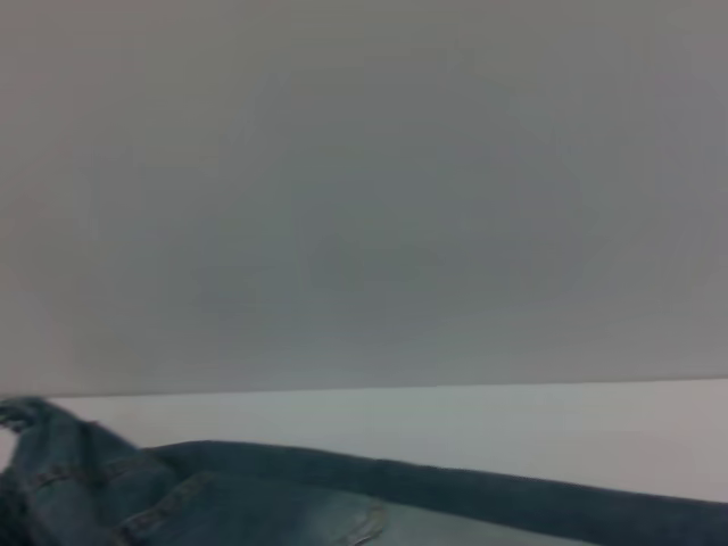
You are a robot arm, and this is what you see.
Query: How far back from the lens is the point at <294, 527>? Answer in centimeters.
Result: roughly 36.8cm
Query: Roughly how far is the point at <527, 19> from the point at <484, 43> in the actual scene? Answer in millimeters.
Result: roughly 22mm
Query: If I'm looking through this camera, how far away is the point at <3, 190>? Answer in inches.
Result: roughly 19.5in
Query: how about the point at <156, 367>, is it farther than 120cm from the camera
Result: no
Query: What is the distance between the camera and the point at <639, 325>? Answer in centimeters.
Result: roughly 39.1cm
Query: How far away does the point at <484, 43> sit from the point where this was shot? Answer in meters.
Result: roughly 0.324m
